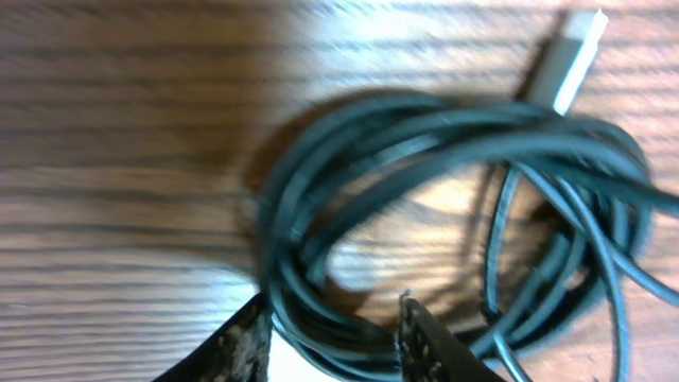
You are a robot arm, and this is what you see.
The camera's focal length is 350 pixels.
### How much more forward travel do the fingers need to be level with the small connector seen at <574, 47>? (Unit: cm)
2.8cm

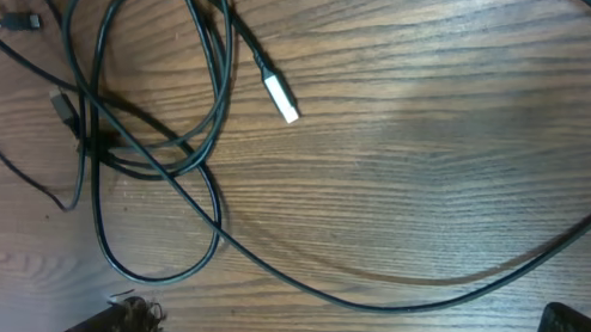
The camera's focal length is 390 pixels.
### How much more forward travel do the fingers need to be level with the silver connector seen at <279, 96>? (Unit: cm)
15.2cm

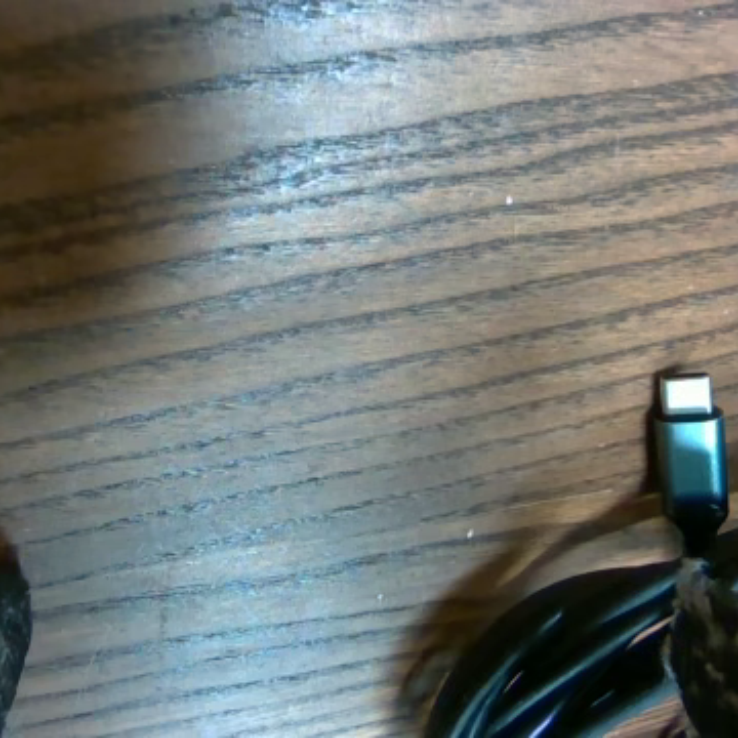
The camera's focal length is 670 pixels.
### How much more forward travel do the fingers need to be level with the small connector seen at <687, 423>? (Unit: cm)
3.2cm

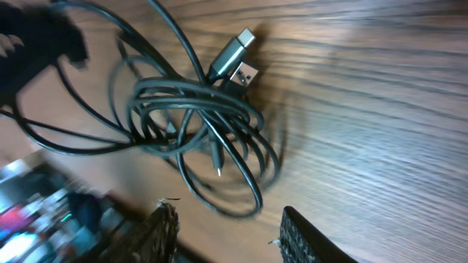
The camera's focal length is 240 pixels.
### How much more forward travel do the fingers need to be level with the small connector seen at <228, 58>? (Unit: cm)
7.2cm

